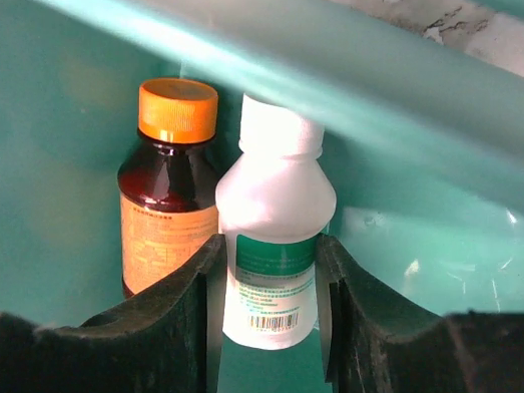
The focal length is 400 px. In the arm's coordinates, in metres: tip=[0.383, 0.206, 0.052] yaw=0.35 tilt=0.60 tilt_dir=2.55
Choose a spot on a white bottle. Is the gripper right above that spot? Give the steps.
White bottle: at (270, 202)
Spot straight below the gripper: (273, 241)
Gap right in the image ≈ 0.002 m
Gap up in the image ≈ 0.021 m
Image right, in the arm's axes = (cos(yaw), sin(yaw)) = (cos(0.35), sin(0.35)) = (0.939, 0.343)
Image up, in the arm's axes = (-sin(yaw), cos(yaw)) = (-0.343, 0.939)
Move = gap right × image right + gap up × image up = 0.002 × (0.939, 0.343) + 0.021 × (-0.343, 0.939) = (-0.005, 0.020) m
Target = tip + move = (0.383, 0.206) + (-0.005, 0.020) = (0.378, 0.226) m
Distance to move = √((-0.005)² + 0.020²) = 0.021 m
Lined up (within 0.02 m)? 0.021 ≥ 0.02, so no
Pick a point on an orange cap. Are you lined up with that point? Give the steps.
Orange cap: at (177, 113)
Spot straight below the gripper: (273, 241)
Gap right in the image ≈ -0.034 m
Gap up in the image ≈ 0.047 m
Image right, in the arm's axes = (cos(yaw), sin(yaw)) = (cos(0.35), sin(0.35)) = (0.939, 0.343)
Image up, in the arm's axes = (-sin(yaw), cos(yaw)) = (-0.343, 0.939)
Move = gap right × image right + gap up × image up = -0.034 × (0.939, 0.343) + 0.047 × (-0.343, 0.939) = (-0.048, 0.032) m
Target = tip + move = (0.383, 0.206) + (-0.048, 0.032) = (0.335, 0.238) m
Distance to move = √((-0.048)² + 0.032²) = 0.058 m
Lined up (within 0.02 m)? 0.058 ≥ 0.02, so no
